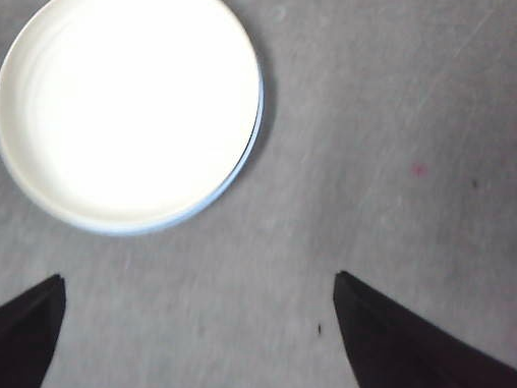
Going by the image alone, is the blue plate located at <254, 129> on the right or the left of the white plate located at <128, 101>?
Right

Is the width of the white plate located at <128, 101> shorter than 50 centimeters?
Yes

